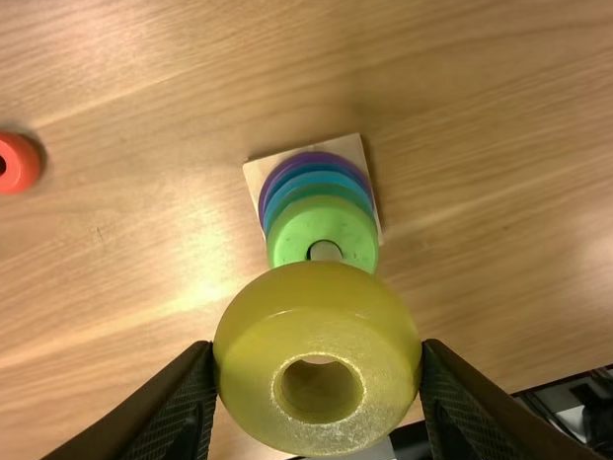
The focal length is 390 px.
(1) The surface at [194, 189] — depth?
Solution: approximately 11.3 inches
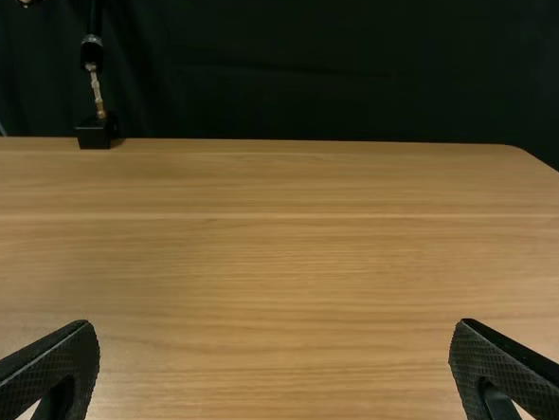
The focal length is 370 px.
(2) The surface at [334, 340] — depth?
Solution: approximately 11.0 inches
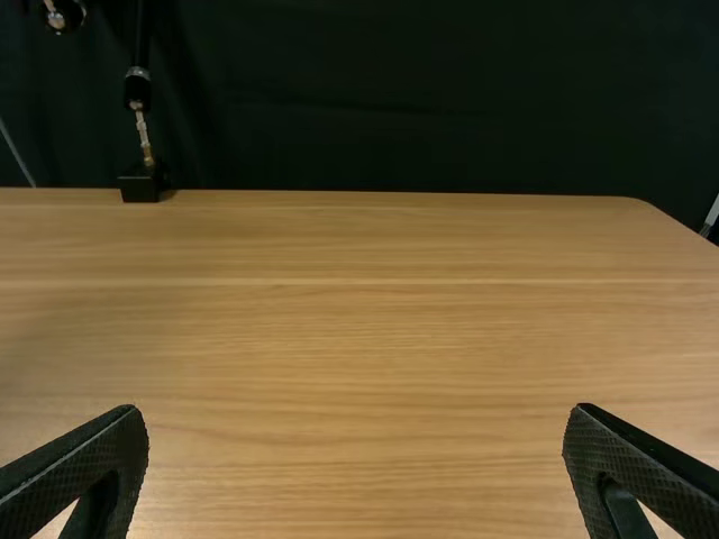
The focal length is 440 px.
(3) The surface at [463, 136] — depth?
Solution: approximately 27.2 inches
